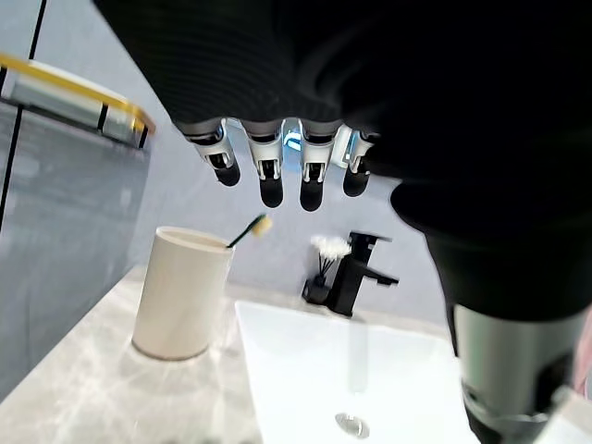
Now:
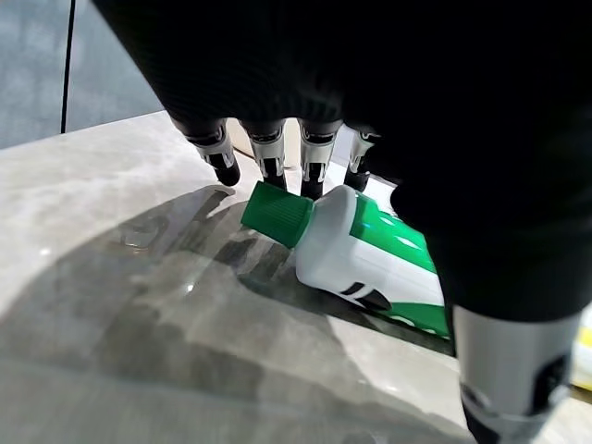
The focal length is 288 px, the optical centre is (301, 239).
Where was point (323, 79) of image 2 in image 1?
on the gripper
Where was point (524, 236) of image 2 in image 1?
on the gripper
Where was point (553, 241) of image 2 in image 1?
on the gripper
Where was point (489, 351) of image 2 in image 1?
on the gripper
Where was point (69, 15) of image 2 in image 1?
out of view
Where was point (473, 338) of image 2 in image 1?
on the gripper
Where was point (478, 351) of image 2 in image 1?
on the gripper
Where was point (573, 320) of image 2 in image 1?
on the gripper
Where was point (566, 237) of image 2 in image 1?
on the gripper
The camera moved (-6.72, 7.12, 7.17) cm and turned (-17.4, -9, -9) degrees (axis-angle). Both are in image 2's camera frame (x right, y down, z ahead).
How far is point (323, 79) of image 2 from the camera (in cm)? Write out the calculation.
Same point in image 1: it moves with the camera, so can't triangulate
Depth ≈ 5.5 cm
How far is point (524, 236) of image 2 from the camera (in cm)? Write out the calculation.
Same point in image 1: it moves with the camera, so can't triangulate
Depth ≈ 4.5 cm
